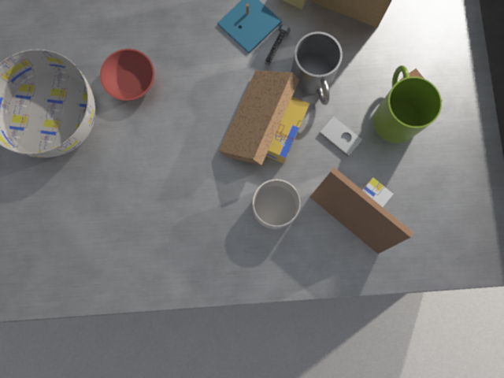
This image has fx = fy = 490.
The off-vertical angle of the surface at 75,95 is 90°.
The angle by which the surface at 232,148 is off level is 40°.
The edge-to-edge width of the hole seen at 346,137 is 19 millimeters.
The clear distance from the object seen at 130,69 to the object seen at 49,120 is 20 millimeters.
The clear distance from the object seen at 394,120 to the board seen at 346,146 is 33 millimeters.
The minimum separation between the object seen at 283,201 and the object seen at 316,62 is 156 millimeters.
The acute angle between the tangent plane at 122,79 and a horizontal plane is 0°.
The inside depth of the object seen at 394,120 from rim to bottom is 104 millimeters.
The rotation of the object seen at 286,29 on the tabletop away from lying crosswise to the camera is 63°.
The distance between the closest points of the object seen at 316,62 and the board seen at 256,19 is 71 millimeters.
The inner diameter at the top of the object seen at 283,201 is 75 millimeters.
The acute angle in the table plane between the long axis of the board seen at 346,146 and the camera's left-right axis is 41°.
